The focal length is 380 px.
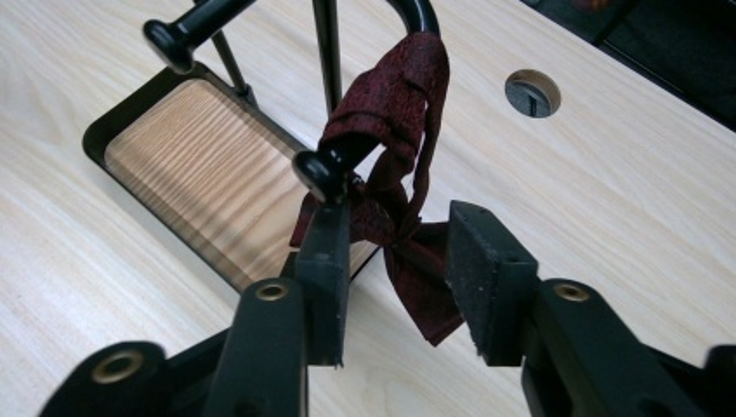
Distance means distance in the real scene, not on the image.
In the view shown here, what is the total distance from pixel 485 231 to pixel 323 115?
0.238 m

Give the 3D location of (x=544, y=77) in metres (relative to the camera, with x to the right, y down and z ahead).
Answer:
(0.157, -0.116, 0.333)

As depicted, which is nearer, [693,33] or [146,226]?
[146,226]

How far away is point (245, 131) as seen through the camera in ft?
0.923

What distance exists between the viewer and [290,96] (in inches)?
11.99

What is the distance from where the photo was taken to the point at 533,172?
29.8 cm

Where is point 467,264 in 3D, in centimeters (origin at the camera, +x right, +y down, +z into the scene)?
(2.3, 1.3, 8.7)

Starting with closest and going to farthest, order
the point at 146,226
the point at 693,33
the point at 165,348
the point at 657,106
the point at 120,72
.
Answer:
the point at 165,348
the point at 146,226
the point at 120,72
the point at 657,106
the point at 693,33

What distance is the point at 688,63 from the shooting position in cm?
116.8

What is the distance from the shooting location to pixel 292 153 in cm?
27.9

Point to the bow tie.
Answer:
(408, 235)

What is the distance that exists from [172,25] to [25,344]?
0.837ft

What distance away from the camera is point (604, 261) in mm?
277

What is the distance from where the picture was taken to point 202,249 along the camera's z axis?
25.1 centimetres

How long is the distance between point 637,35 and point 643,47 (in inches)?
1.87

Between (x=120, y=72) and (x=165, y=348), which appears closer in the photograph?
(x=165, y=348)

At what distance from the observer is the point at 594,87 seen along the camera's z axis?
1.084ft

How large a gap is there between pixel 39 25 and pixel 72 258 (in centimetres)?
20.7
